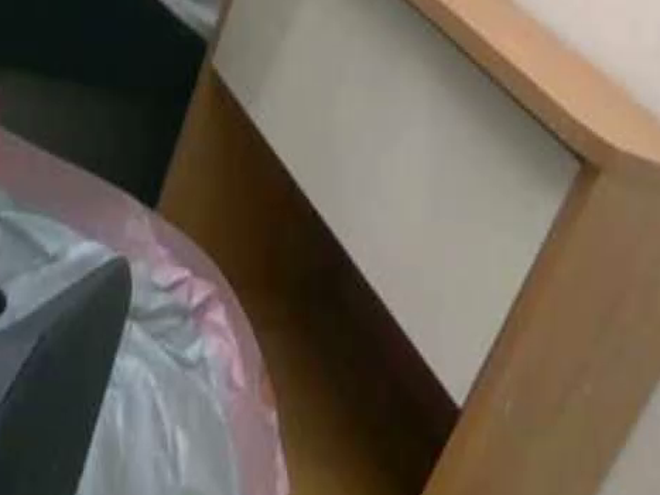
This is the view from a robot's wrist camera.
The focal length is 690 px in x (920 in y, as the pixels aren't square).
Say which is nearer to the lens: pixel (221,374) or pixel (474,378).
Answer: Pixel (221,374).
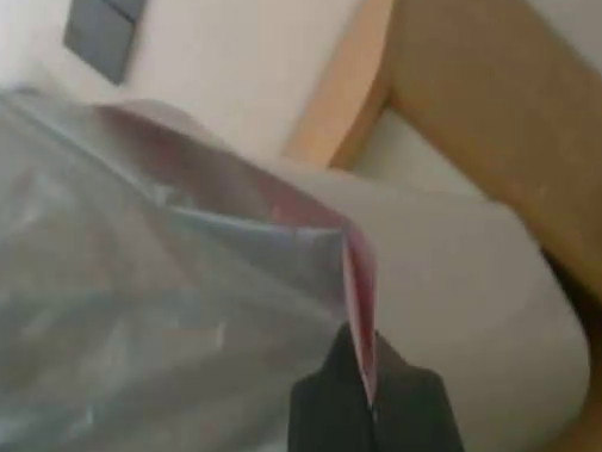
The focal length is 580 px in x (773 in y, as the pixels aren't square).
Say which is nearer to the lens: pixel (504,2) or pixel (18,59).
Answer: Pixel (504,2).
